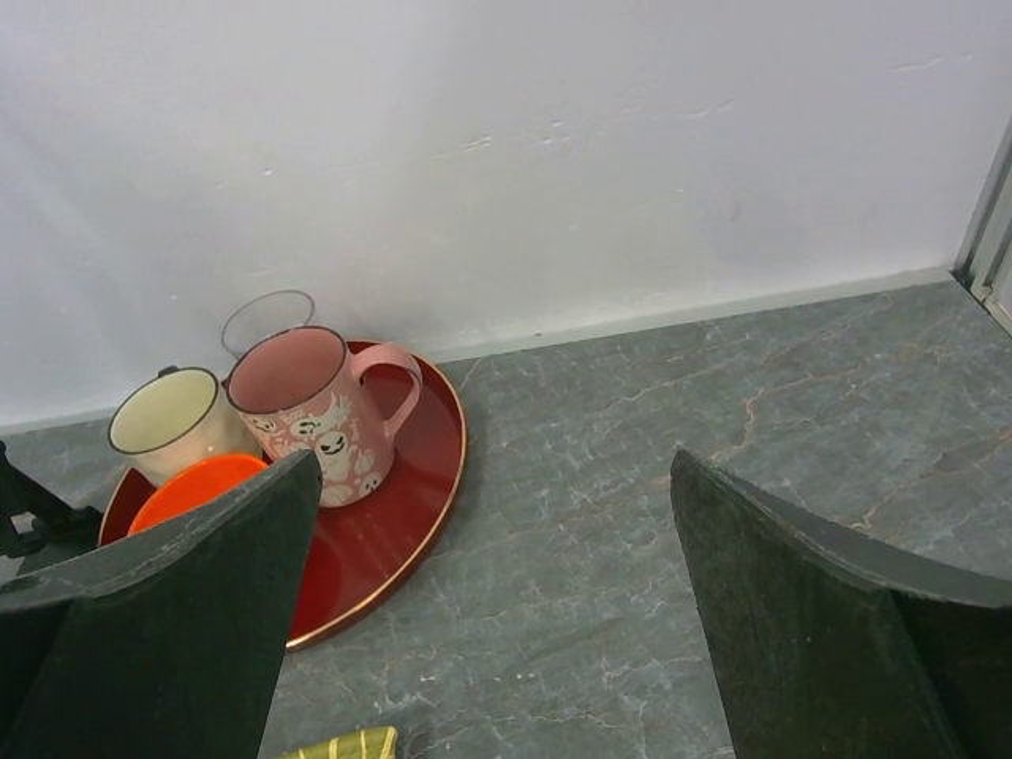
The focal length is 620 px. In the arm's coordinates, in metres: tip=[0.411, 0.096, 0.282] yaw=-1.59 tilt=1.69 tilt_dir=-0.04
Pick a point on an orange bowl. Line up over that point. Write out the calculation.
Orange bowl: pixel (212, 475)
Spot straight below the gripper: below the image
Error right in the image ≈ -0.261 m
Error up in the image ≈ 0.199 m
Image right, in the arm's axes = (cos(yaw), sin(yaw)) = (cos(-1.59), sin(-1.59)) = (-0.019, -1.000)
Image up, in the arm's axes = (-sin(yaw), cos(yaw)) = (1.000, -0.019)
Move = error right × image right + error up × image up = -0.261 × (-0.019, -1.000) + 0.199 × (1.000, -0.019) = (0.204, 0.257) m
Goal = tip + move = (0.411, 0.096) + (0.204, 0.257) = (0.615, 0.353) m
Distance to move = √(0.204² + 0.257²) = 0.328 m
Lined up before moving (within 0.02 m)? 0.328 ≥ 0.02, so no
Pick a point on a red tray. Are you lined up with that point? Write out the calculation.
Red tray: pixel (370, 544)
Spot straight below the gripper: below the image
Error right in the image ≈ -0.147 m
Error up in the image ≈ 0.156 m
Image right, in the arm's axes = (cos(yaw), sin(yaw)) = (cos(-1.59), sin(-1.59)) = (-0.019, -1.000)
Image up, in the arm's axes = (-sin(yaw), cos(yaw)) = (1.000, -0.019)
Move = error right × image right + error up × image up = -0.147 × (-0.019, -1.000) + 0.156 × (1.000, -0.019) = (0.159, 0.144) m
Goal = tip + move = (0.411, 0.096) + (0.159, 0.144) = (0.570, 0.240) m
Distance to move = √(0.159² + 0.144²) = 0.215 m
Lined up (within 0.02 m)? 0.215 ≥ 0.02, so no
